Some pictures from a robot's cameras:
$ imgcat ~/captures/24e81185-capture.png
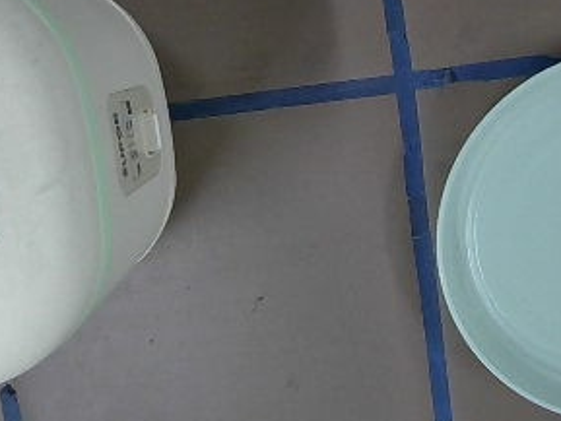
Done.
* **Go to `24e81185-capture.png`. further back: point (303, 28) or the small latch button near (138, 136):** Point (303, 28).
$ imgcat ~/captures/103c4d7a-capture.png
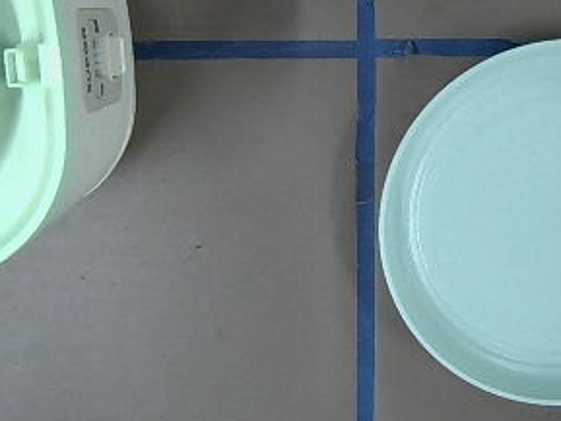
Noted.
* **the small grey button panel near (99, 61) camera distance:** 39 centimeters.
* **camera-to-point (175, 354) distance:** 53 centimeters.
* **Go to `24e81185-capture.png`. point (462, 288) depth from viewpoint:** 48 centimeters.
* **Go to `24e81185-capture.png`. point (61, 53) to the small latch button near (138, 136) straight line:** 7 centimeters.
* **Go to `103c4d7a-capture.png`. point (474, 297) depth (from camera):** 50 centimeters.
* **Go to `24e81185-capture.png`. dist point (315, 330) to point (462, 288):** 9 centimeters.
